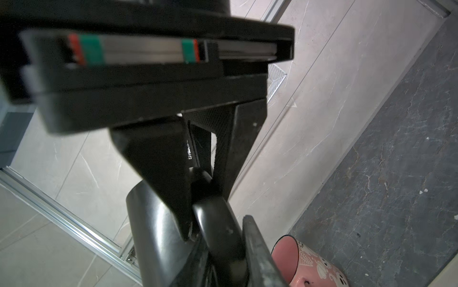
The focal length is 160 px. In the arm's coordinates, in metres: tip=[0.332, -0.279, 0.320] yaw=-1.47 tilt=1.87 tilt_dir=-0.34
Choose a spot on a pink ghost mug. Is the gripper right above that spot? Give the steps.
Pink ghost mug: pixel (304, 268)
Spot straight below the gripper: below the picture
Offset right in the picture ≈ -0.042 m
Offset up in the picture ≈ 0.183 m
Picture right, in the arm's axes = (cos(yaw), sin(yaw)) = (cos(-1.47), sin(-1.47)) = (0.101, -0.995)
Picture up, in the arm's axes = (-sin(yaw), cos(yaw)) = (0.995, 0.101)
Move = offset right × picture right + offset up × picture up = -0.042 × (0.101, -0.995) + 0.183 × (0.995, 0.101) = (0.178, 0.060) m
Goal = tip + move = (0.332, -0.279) + (0.178, 0.060) = (0.510, -0.219) m
Distance to move = √(0.178² + 0.060²) = 0.188 m
Lined up (within 0.02 m)? 0.188 ≥ 0.02, so no
